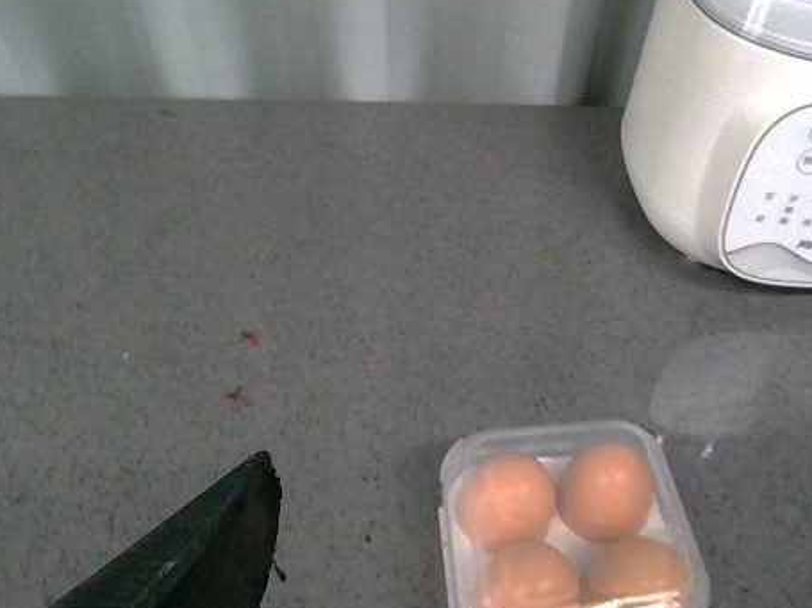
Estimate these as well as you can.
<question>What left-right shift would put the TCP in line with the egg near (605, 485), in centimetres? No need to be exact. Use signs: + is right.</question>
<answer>3</answer>
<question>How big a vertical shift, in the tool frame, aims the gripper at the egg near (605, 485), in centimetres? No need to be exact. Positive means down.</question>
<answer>14</answer>
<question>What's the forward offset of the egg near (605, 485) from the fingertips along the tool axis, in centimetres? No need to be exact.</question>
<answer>15</answer>
